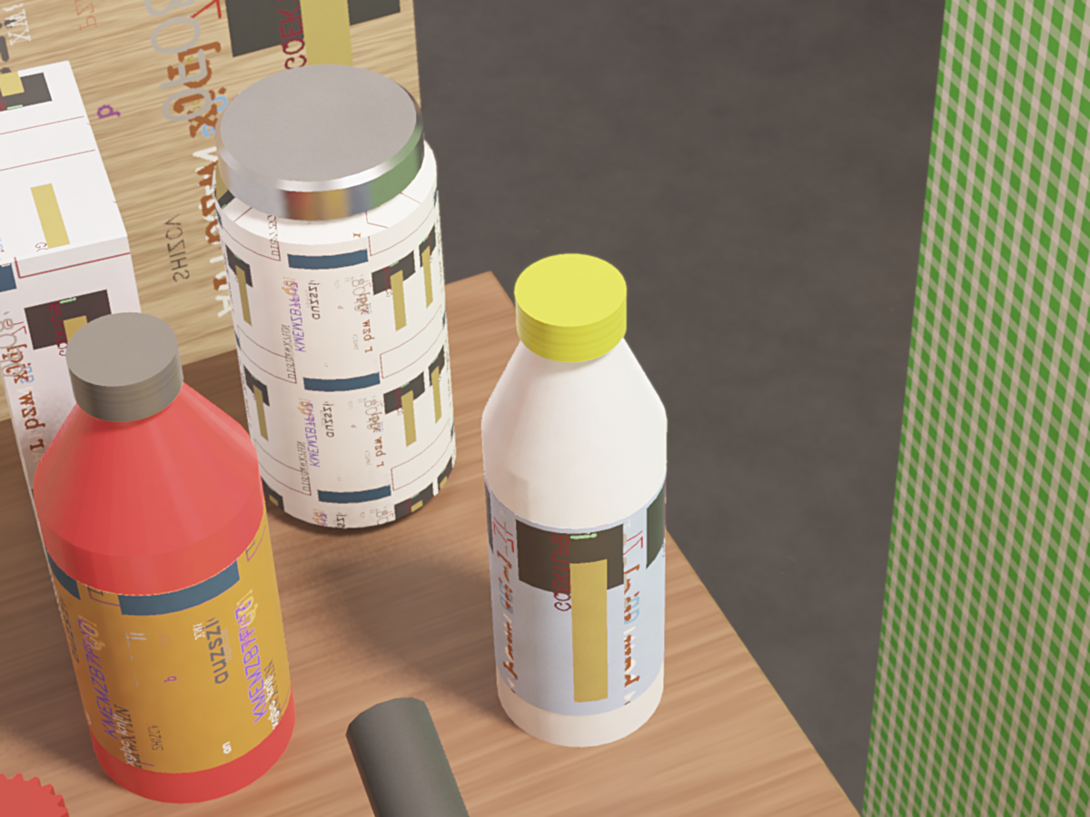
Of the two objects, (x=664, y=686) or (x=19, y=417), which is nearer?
(x=19, y=417)

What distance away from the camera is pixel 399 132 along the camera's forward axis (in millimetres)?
739

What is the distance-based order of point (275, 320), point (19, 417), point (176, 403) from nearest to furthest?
point (176, 403), point (19, 417), point (275, 320)

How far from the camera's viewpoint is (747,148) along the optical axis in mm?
2123

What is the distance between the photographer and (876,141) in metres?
2.126

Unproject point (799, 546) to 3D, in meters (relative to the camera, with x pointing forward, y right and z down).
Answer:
(1.775, 0.185, 0.101)

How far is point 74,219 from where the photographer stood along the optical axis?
0.686m

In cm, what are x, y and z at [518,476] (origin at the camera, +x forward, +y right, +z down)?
(68.0, -0.7, 1.9)

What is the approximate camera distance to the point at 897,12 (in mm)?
2268

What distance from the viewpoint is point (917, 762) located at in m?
1.207

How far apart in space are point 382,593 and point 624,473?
0.152m

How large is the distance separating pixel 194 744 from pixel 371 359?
5.23 inches

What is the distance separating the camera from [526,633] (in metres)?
0.725

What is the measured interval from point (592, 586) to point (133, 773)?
6.04 inches

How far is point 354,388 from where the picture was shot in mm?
774

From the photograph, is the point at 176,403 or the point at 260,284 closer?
the point at 176,403

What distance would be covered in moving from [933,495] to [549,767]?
0.395 m
